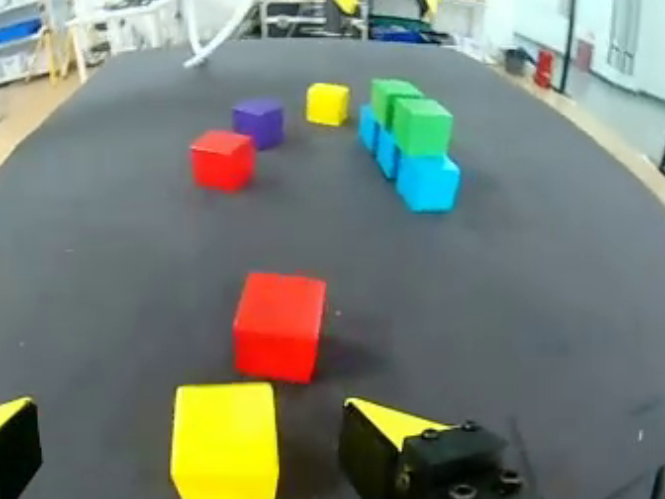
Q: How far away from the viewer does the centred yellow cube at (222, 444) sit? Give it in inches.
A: About 4.1 in
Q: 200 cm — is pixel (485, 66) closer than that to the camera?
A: Yep
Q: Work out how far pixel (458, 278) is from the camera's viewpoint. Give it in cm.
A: About 22.1 cm
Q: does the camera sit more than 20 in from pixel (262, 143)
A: Nope
